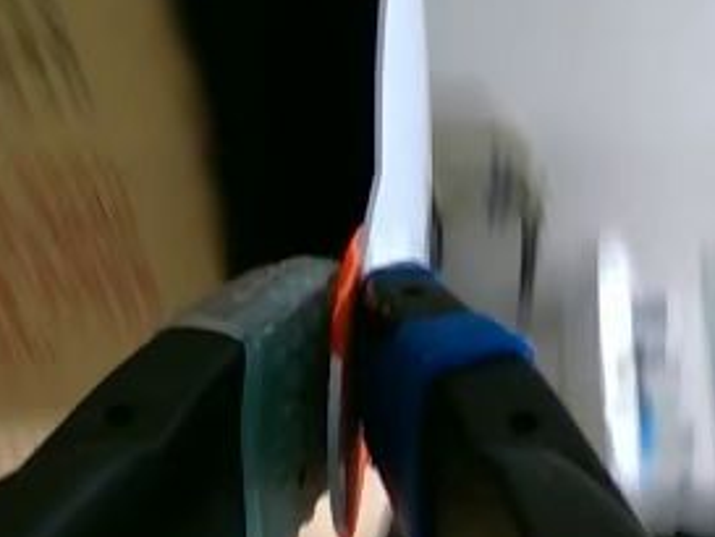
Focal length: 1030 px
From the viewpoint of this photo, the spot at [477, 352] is 0.10 m away.
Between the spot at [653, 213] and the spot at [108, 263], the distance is 2.46 m.
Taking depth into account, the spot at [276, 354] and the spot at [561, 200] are 2.56 m apart.
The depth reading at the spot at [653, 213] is 2.49 m.
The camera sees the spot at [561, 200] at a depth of 2.60 m.
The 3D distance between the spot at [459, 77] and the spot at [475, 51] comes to 0.10 m.
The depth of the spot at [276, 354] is 0.11 m.
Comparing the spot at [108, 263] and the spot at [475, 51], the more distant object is the spot at [475, 51].
